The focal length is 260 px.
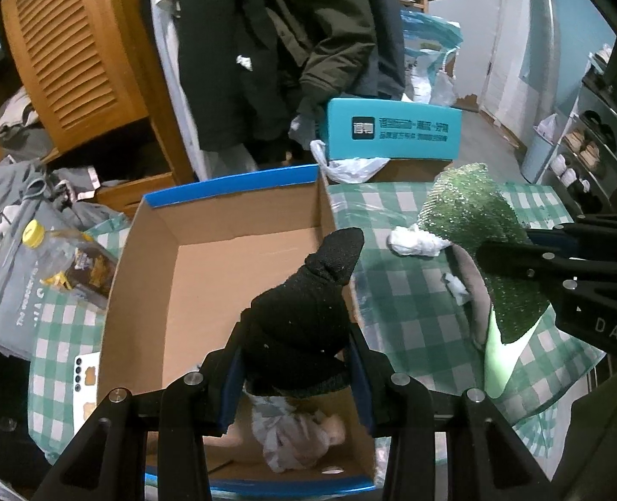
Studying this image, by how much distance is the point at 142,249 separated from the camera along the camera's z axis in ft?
0.877

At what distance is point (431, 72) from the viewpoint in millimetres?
466

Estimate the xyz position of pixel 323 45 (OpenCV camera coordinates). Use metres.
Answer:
(0.037, -0.416, 0.413)

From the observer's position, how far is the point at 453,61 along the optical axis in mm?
1165

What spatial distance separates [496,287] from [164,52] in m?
0.708

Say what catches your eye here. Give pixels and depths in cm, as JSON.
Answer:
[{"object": "black sock", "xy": [301, 315], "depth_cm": 9.5}, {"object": "open cardboard box", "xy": [194, 272], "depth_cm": 34.0}, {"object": "crumpled pale cloth", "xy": [292, 438], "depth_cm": 18.8}]

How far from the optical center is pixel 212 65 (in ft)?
1.335

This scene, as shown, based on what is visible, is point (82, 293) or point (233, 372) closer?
point (233, 372)

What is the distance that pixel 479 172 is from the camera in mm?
126

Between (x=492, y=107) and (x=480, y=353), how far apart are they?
1916 millimetres

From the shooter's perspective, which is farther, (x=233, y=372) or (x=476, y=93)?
(x=476, y=93)

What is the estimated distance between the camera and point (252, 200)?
1.019 feet

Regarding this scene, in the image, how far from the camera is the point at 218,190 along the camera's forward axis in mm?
290

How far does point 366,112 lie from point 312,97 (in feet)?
0.380

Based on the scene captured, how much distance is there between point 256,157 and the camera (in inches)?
32.98

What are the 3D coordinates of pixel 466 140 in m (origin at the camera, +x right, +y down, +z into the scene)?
(0.905, -0.634, 1.208)

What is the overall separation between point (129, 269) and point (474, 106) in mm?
2169

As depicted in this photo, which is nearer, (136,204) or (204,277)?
(204,277)
